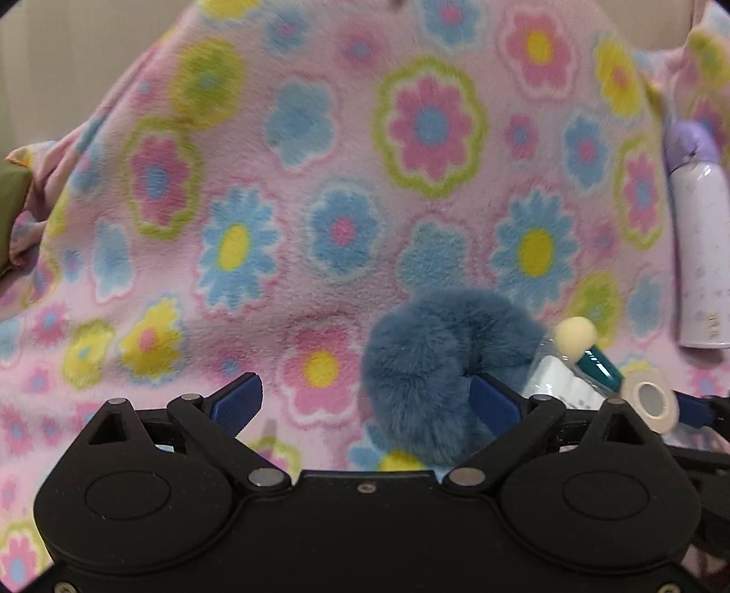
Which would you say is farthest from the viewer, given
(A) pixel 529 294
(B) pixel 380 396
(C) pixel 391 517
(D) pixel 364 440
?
(A) pixel 529 294

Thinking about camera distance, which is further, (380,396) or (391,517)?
(380,396)

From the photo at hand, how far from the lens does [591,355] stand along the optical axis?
172mm

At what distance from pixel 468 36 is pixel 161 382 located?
0.958ft

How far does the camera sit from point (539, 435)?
0.07 metres

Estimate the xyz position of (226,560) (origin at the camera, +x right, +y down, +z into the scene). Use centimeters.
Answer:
(-2.2, 4.1, 3.7)

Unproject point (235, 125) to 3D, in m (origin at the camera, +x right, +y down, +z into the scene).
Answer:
(-0.081, -0.105, 0.175)

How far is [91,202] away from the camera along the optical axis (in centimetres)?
18.4

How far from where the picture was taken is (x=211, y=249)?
0.651 ft

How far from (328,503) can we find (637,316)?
0.850 feet

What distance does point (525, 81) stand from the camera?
16.0 cm

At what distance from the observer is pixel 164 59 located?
14.5 centimetres

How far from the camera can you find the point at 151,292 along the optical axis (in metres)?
0.20

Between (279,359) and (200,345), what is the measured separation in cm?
5.2

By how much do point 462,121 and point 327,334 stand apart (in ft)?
0.50

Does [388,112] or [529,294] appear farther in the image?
[529,294]

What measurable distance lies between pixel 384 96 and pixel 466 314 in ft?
0.42

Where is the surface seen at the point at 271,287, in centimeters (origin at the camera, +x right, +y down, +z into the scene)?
(-5.6, -0.6, 19.3)

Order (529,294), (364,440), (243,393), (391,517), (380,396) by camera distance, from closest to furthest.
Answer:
(391,517) → (243,393) → (380,396) → (364,440) → (529,294)

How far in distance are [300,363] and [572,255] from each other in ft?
0.62

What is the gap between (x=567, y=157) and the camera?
0.570 feet

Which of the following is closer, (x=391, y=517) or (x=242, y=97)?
(x=391, y=517)

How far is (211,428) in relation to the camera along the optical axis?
76 mm
